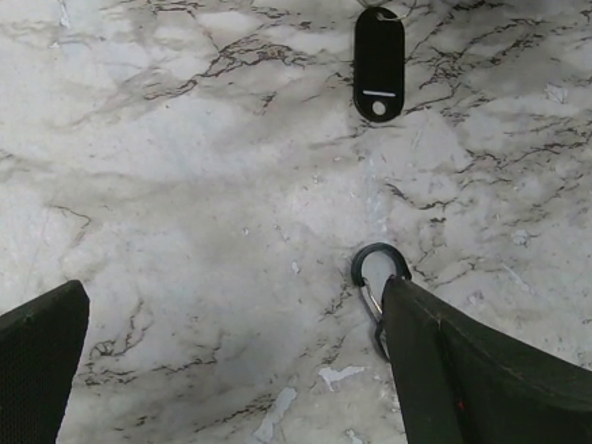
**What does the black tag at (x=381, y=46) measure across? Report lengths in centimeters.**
2.2 cm

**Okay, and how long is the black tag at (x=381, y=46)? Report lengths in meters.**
0.050 m

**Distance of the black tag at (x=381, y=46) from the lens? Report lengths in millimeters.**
220 mm

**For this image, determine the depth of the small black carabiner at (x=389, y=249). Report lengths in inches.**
8.2 in

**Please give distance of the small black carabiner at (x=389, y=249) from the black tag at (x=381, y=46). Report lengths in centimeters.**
8.5 cm

